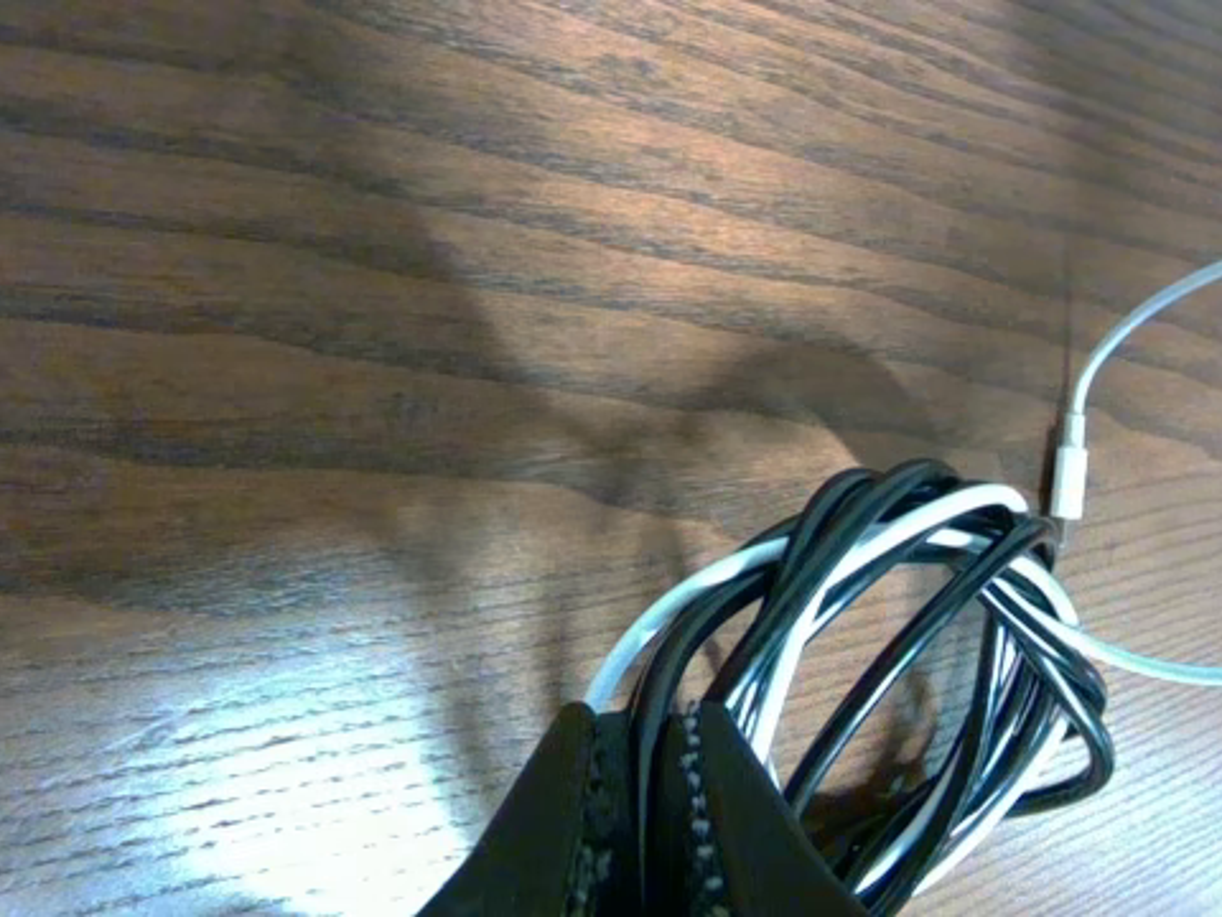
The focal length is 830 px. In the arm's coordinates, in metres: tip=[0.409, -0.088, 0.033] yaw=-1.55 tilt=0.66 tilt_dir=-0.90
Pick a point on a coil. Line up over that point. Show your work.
Coil: at (922, 635)
Where the gripper would land: (501, 654)
Offset right in the image ≈ 0.063 m
Offset up in the image ≈ 0.002 m
Image right, in the arm's axes = (cos(yaw), sin(yaw)) = (cos(-1.55), sin(-1.55)) = (0.021, -1.000)
Image up, in the arm's axes = (-sin(yaw), cos(yaw)) = (1.000, 0.021)
Move = offset right × image right + offset up × image up = 0.063 × (0.021, -1.000) + 0.002 × (1.000, 0.021) = (0.003, -0.063) m
New position = tip + move = (0.409, -0.088) + (0.003, -0.063) = (0.412, -0.151) m
Distance to move = √(0.003² + (-0.063)²) = 0.063 m
Lined up to begin with (within 0.02 m)? 0.063 ≥ 0.02, so no
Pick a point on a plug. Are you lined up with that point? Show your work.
Plug: at (1070, 472)
Where the gripper would land: (501, 654)
Offset right in the image ≈ 0.143 m
Offset up in the image ≈ 0.024 m
Image right, in the arm's axes = (cos(yaw), sin(yaw)) = (cos(-1.55), sin(-1.55)) = (0.021, -1.000)
Image up, in the arm's axes = (-sin(yaw), cos(yaw)) = (1.000, 0.021)
Move = offset right × image right + offset up × image up = 0.143 × (0.021, -1.000) + 0.024 × (1.000, 0.021) = (0.027, -0.142) m
New position = tip + move = (0.409, -0.088) + (0.027, -0.142) = (0.436, -0.230) m
Distance to move = √(0.027² + (-0.142)²) = 0.145 m
Lined up (within 0.02 m)? 0.145 ≥ 0.02, so no
